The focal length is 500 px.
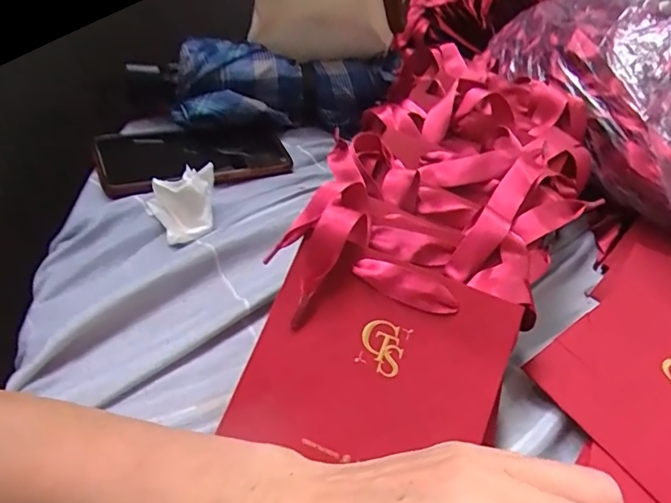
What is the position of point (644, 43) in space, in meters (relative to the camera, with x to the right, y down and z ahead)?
(0.263, -0.177, 0.421)

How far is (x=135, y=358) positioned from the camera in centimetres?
30.4

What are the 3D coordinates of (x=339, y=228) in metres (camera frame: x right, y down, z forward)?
(0.002, -0.014, 0.295)

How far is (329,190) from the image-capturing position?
1.039ft

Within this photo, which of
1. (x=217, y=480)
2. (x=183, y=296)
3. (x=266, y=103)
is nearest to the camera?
(x=217, y=480)

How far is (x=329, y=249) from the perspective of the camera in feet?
0.97

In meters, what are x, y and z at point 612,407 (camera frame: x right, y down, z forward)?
(0.179, 0.101, 0.320)

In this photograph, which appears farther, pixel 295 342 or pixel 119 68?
pixel 119 68

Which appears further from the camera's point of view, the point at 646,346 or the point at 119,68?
the point at 119,68

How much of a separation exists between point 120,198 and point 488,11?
581 mm

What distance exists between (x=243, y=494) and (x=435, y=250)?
19.7cm

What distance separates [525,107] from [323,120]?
20.6 cm

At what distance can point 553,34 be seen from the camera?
50.7 cm

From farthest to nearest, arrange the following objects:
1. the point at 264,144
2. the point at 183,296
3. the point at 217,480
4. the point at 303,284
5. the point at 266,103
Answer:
the point at 264,144 > the point at 266,103 > the point at 183,296 > the point at 303,284 > the point at 217,480

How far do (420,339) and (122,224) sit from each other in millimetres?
239

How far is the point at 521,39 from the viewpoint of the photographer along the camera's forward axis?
55.7 centimetres

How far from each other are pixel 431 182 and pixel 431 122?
0.183 feet

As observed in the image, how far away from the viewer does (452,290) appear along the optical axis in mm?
294

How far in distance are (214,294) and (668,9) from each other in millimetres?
441

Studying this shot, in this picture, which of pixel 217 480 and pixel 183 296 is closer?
pixel 217 480

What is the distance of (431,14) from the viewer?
677 mm

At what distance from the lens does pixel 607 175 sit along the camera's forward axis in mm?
454

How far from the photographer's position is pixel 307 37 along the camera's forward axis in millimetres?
504
